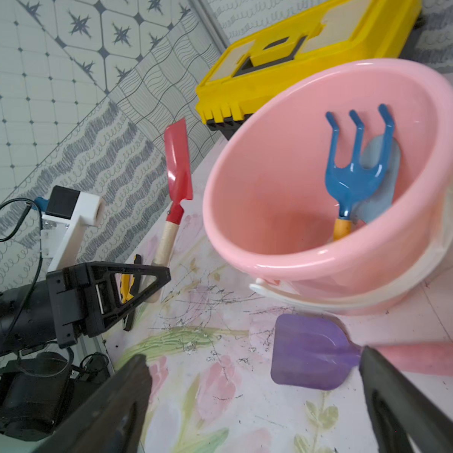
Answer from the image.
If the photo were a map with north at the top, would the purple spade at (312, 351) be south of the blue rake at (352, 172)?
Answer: Yes
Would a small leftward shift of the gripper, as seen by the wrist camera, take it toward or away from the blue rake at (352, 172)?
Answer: Away from
